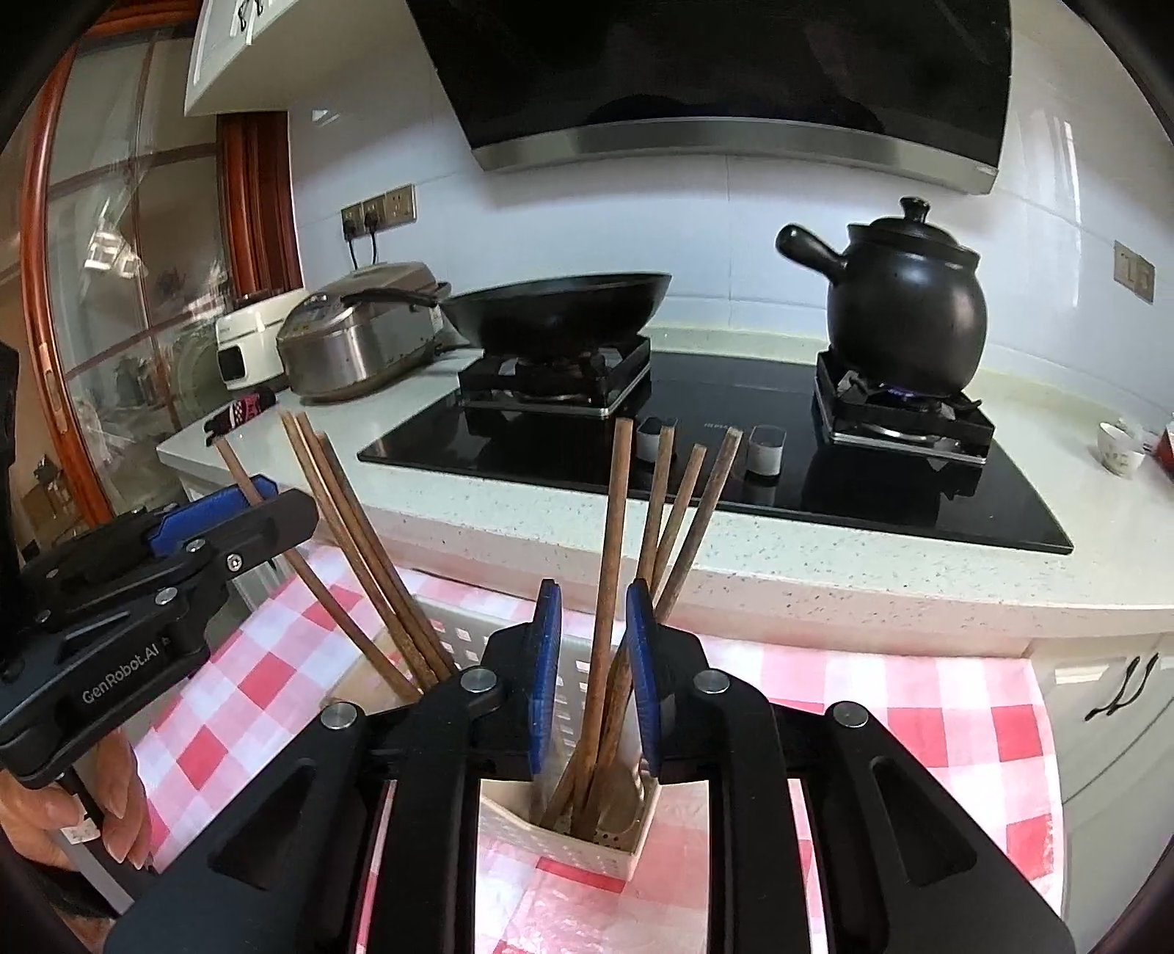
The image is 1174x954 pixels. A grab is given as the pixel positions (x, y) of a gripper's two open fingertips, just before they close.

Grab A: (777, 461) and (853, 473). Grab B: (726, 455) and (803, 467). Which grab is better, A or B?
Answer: B

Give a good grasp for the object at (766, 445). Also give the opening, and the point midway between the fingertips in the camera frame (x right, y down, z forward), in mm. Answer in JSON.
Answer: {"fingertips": [[736, 462], [790, 470]], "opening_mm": 52, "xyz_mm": [159, -18, 395]}

